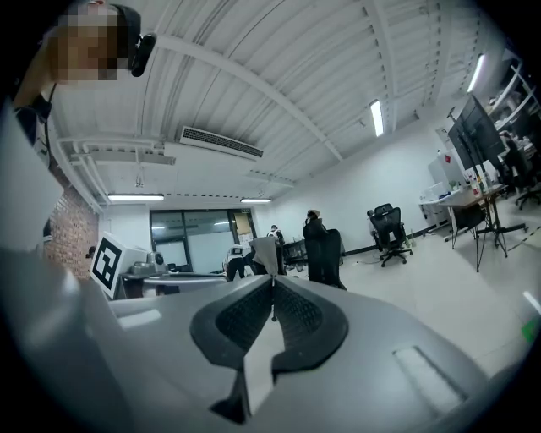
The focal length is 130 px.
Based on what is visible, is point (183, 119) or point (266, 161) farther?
point (266, 161)

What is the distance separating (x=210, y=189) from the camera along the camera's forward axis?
133.41 inches

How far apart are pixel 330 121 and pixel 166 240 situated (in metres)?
4.85

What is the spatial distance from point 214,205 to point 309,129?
3536 mm

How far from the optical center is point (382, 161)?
8.416 ft

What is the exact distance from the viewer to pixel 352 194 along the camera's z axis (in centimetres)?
319.3

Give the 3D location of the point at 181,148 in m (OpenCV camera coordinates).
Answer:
(-1.287, -0.885, 1.416)

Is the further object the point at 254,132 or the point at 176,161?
the point at 254,132

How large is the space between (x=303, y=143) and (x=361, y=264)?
9.723ft

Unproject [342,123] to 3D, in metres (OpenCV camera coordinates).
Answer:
(1.448, -1.867, 2.166)

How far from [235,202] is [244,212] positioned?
0.68 meters

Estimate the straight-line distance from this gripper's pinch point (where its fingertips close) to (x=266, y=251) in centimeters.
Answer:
150.4

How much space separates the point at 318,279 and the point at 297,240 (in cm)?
335.0

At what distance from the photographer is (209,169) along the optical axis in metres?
2.08

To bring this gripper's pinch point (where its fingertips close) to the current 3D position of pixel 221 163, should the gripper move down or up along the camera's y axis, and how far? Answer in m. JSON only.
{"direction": "up", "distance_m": 0.908}

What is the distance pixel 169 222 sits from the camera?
3002mm

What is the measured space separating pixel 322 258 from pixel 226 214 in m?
3.98

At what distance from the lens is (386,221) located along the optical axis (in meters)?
1.64

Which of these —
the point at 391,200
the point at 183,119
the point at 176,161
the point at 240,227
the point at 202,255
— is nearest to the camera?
the point at 183,119

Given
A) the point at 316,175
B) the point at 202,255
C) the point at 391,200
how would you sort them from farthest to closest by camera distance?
the point at 316,175
the point at 202,255
the point at 391,200

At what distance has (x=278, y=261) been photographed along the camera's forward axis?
169.4 centimetres

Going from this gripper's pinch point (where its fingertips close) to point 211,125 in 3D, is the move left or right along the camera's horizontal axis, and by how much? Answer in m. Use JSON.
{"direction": "left", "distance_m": 0.942}

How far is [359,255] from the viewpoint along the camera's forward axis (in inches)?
112.20

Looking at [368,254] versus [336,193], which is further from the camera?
[336,193]

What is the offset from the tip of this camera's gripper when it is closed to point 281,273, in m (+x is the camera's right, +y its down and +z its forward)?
(0.115, 0.811, 1.569)

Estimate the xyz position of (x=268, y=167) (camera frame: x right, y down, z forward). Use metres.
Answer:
(-0.153, -1.192, 3.227)

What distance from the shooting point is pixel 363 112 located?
6.130 ft
